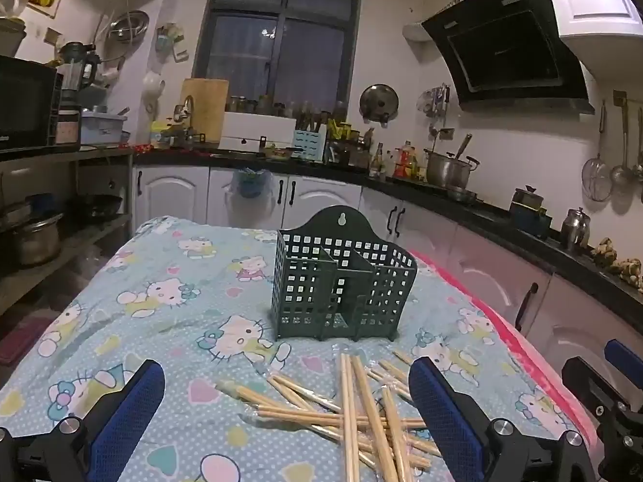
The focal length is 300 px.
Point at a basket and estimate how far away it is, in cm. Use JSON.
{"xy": [343, 282], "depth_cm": 37.1}
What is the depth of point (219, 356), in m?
0.321
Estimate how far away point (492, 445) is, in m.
0.056
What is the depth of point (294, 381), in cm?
29.5
